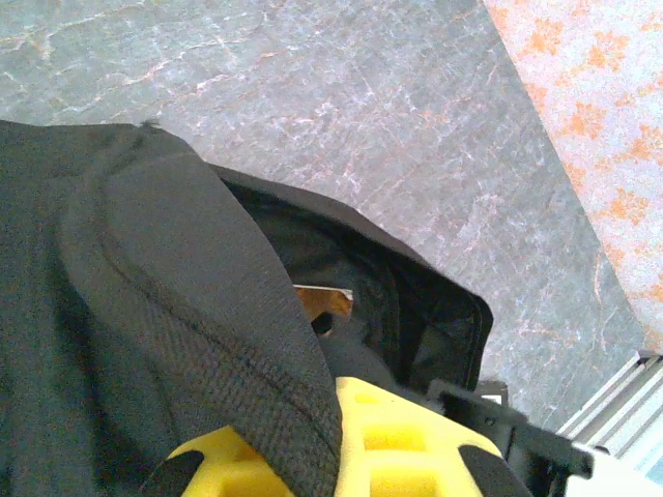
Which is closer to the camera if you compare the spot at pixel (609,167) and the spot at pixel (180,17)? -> Going with the spot at pixel (180,17).
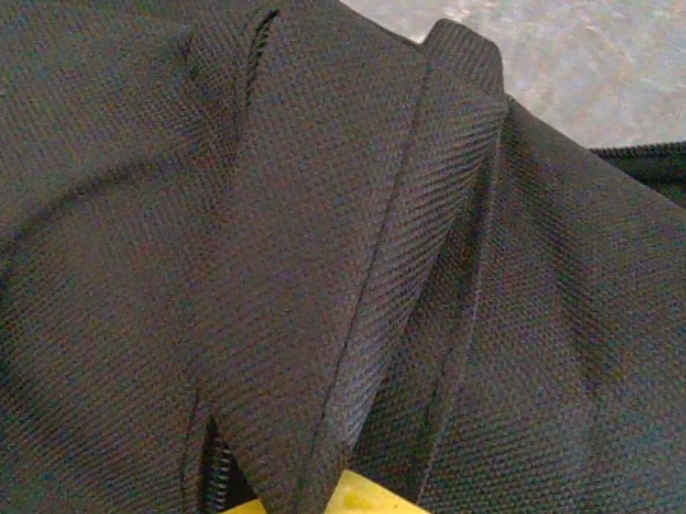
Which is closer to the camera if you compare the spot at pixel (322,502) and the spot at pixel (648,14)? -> Going with the spot at pixel (322,502).
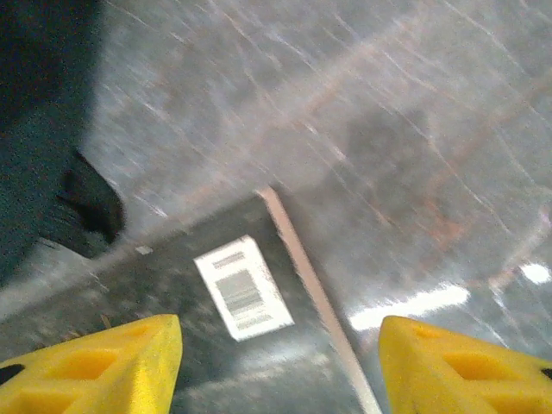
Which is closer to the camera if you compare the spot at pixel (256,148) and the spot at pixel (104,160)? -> Going with the spot at pixel (256,148).
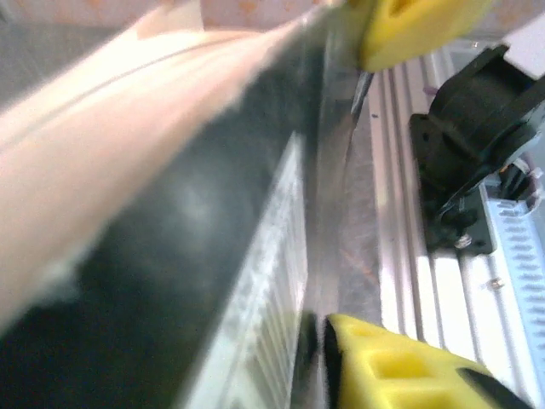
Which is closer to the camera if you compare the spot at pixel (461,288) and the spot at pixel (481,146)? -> Going with the spot at pixel (481,146).
